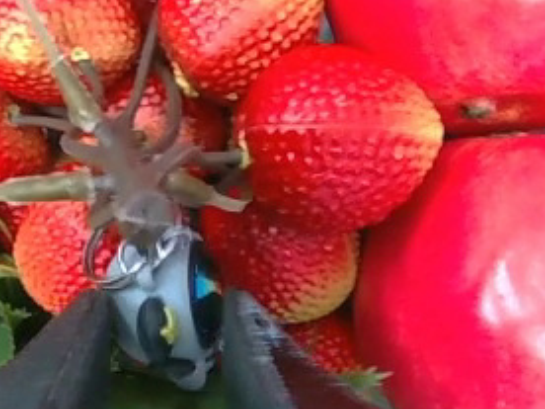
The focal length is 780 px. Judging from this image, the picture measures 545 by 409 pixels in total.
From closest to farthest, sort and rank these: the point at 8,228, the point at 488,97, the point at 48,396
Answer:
the point at 48,396 < the point at 488,97 < the point at 8,228

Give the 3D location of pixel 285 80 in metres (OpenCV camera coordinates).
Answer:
(0.002, -0.022, 0.139)

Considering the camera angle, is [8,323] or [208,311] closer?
[208,311]

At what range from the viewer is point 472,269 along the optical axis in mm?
153

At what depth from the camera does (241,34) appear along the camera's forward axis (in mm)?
157

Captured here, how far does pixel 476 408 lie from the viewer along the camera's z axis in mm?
155

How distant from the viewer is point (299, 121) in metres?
0.135

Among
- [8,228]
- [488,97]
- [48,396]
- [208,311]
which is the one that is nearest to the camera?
[48,396]

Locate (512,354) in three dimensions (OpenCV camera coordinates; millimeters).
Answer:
(44, 28, 150)

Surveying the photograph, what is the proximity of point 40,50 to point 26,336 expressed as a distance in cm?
6.6

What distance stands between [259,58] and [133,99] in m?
0.027

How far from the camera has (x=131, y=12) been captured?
0.560ft

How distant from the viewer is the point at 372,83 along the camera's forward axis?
0.450 ft

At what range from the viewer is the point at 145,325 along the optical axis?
0.421ft

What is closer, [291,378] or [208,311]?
[291,378]

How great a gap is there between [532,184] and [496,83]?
0.068 feet

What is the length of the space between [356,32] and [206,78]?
33 millimetres

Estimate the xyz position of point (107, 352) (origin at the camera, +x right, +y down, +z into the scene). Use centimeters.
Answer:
(-2.3, 2.1, 10.6)

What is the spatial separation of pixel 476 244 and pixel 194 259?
0.187 ft

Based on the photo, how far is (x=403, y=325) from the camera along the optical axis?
16.2cm

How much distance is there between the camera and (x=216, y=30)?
6.18 inches

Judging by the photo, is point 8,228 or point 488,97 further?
point 8,228
